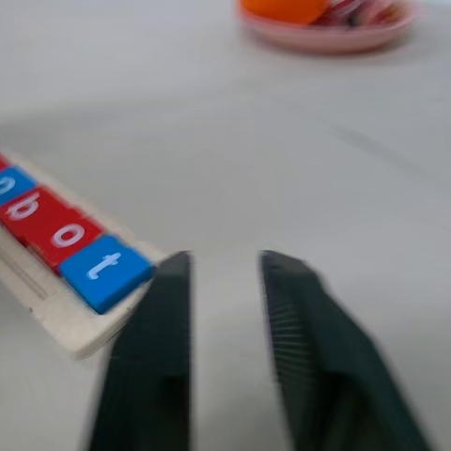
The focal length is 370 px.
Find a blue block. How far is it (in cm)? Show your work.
Position in the image: (107, 270)
Opposite edges: (78, 292), (132, 250)
Apparent span = sqrt((132 - 78)^2 + (292 - 250)^2) = 68 px
Physical span ≈ 3.0 cm
Distance = focal length * physical span / apparent span = 370 * 3.0 / 68 = 16.3 cm
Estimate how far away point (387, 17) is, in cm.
36.4
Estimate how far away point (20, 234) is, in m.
0.182
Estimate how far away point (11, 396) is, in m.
0.129
